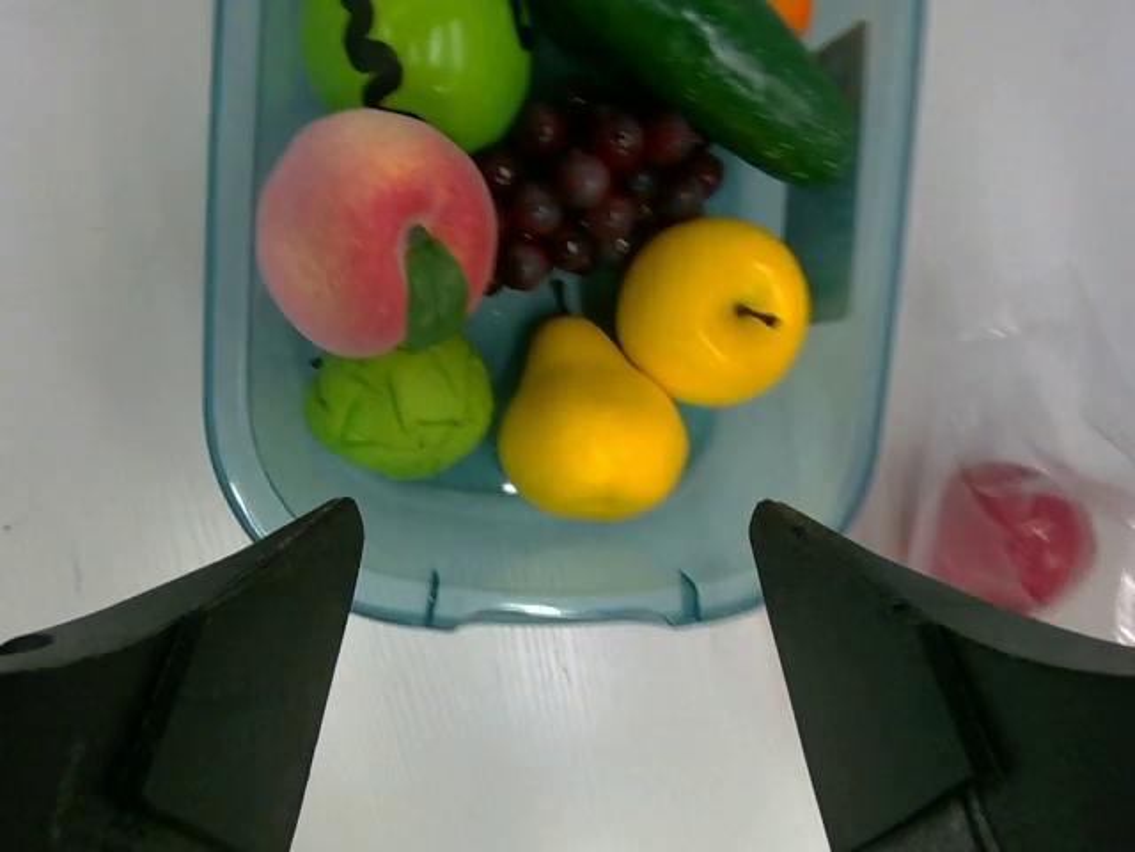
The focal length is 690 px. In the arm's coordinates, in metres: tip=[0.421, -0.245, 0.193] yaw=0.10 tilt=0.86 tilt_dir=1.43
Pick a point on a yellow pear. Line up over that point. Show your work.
Yellow pear: at (593, 444)
Where the gripper would land: (463, 460)
Gap right in the image ≈ 0.041 m
Gap up in the image ≈ 0.011 m
Image right, in the arm's axes = (cos(yaw), sin(yaw)) = (cos(0.10), sin(0.10)) = (0.995, 0.100)
Image up, in the arm's axes = (-sin(yaw), cos(yaw)) = (-0.100, 0.995)
Move = gap right × image right + gap up × image up = 0.041 × (0.995, 0.100) + 0.011 × (-0.100, 0.995) = (0.040, 0.015) m
Goal = tip + move = (0.421, -0.245) + (0.040, 0.015) = (0.461, -0.230) m
Length of the move = √(0.040² + 0.015²) = 0.043 m
Lined up before moving (within 0.02 m)? 0.043 ≥ 0.02, so no
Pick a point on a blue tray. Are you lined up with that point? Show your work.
Blue tray: at (458, 551)
Where the gripper would land: (463, 460)
Gap right in the image ≈ -0.007 m
Gap up in the image ≈ -0.031 m
Image right, in the arm's axes = (cos(yaw), sin(yaw)) = (cos(0.10), sin(0.10)) = (0.995, 0.100)
Image up, in the arm's axes = (-sin(yaw), cos(yaw)) = (-0.100, 0.995)
Move = gap right × image right + gap up × image up = -0.007 × (0.995, 0.100) + (-0.031) × (-0.100, 0.995) = (-0.004, -0.032) m
Goal = tip + move = (0.421, -0.245) + (-0.004, -0.032) = (0.417, -0.277) m
Length of the move = √((-0.004)² + (-0.032)²) = 0.032 m
Lined up (within 0.02 m)? 0.032 ≥ 0.02, so no
